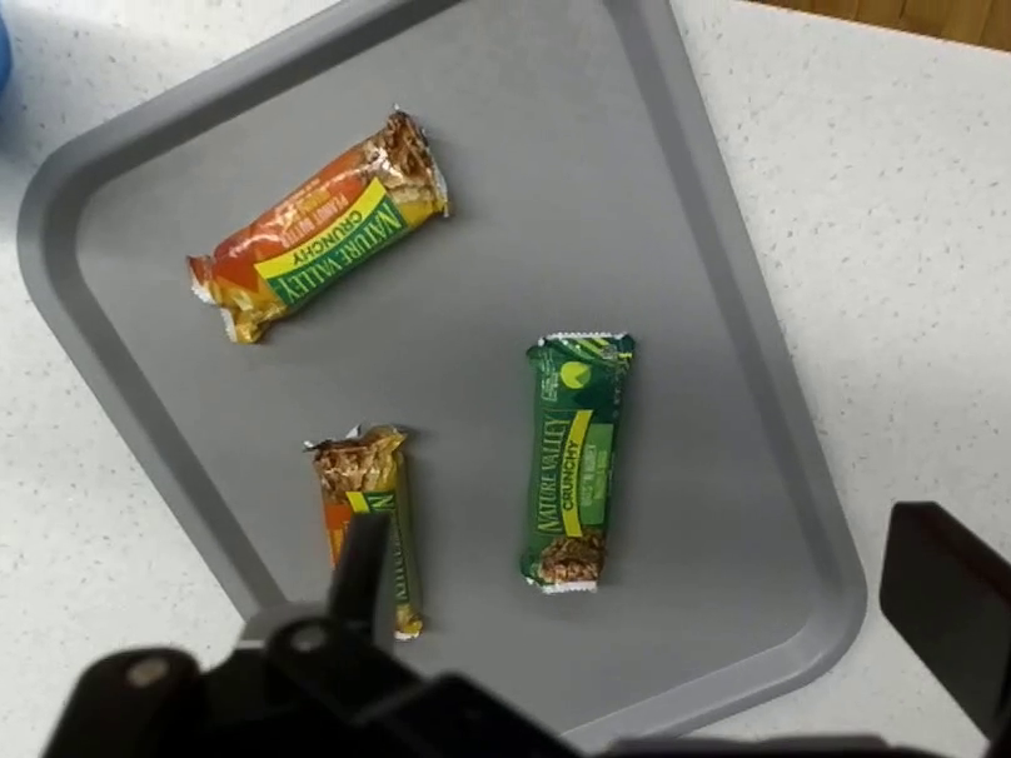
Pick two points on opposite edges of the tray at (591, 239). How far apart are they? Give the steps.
True size ≈ 30.4 cm
Edges: (158, 487), (762, 281)
Apparent size = √((762 - 158)² + (487 - 281)²) = 638 px
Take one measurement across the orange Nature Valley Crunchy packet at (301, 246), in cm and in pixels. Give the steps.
True size ≈ 11.6 cm
Edges: (218, 306), (431, 154)
Apparent size = √((431 - 218)² + (306 - 154)²) = 262 px
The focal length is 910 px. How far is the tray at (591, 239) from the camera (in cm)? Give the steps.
Depth = focal length · true size / apparent size = 910 · 30.4 / 638 = 43.4 cm
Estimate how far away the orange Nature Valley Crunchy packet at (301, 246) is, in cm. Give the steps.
Depth = focal length · true size / apparent size = 910 · 11.6 / 262 = 40.3 cm
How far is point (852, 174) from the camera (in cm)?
42.4
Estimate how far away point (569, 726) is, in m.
0.530
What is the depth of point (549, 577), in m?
0.468
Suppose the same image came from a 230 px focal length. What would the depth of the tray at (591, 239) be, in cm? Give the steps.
Depth = focal length · true size / apparent size = 230 · 30.4 / 638 = 11.0 cm
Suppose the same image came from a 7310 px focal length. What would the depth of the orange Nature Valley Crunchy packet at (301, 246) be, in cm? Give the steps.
Depth = focal length · true size / apparent size = 7310 · 11.6 / 262 = 323.6 cm
